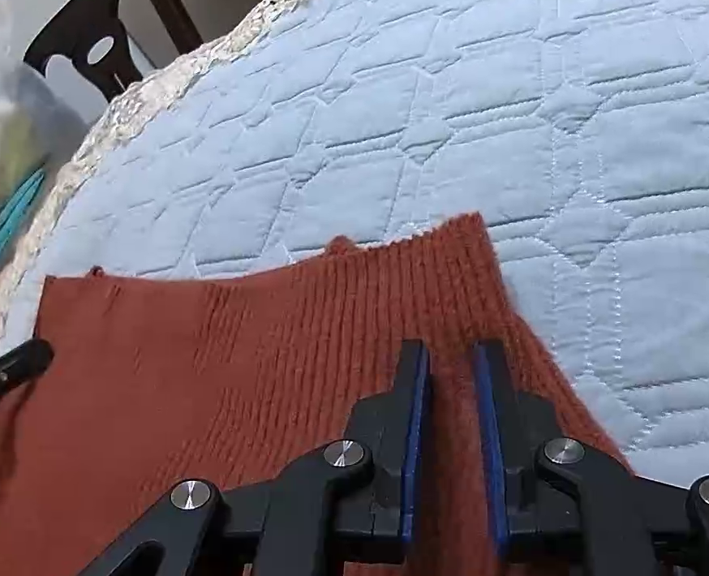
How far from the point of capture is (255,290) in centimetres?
21.8

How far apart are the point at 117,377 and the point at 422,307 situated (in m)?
0.173

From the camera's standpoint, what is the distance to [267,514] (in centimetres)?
7.5

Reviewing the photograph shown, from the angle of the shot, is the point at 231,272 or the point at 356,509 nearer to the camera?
the point at 356,509

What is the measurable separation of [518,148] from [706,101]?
8.2 cm

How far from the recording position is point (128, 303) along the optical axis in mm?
278

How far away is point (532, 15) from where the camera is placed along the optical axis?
0.235m

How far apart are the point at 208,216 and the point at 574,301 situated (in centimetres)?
21.2

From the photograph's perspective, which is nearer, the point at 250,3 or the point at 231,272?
the point at 231,272

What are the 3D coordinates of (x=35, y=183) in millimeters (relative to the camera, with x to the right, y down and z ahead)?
(-514, -142, 663)

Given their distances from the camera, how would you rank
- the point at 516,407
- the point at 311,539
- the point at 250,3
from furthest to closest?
the point at 250,3 → the point at 516,407 → the point at 311,539

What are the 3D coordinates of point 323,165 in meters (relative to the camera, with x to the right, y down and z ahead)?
(-0.017, -0.062, 0.251)

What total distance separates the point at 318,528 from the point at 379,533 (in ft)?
0.035

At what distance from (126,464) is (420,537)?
144 millimetres

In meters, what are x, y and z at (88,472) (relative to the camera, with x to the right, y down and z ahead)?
(-0.135, 0.093, 0.213)

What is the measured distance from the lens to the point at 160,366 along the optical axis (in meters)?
0.230

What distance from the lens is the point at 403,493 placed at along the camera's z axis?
0.270 feet

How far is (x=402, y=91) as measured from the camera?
9.88 inches

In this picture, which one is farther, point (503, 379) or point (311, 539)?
point (503, 379)

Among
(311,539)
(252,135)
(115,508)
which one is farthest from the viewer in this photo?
(252,135)

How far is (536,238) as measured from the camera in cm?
16.5

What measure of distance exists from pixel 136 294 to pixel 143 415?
3.42 inches

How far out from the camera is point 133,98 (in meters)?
0.572
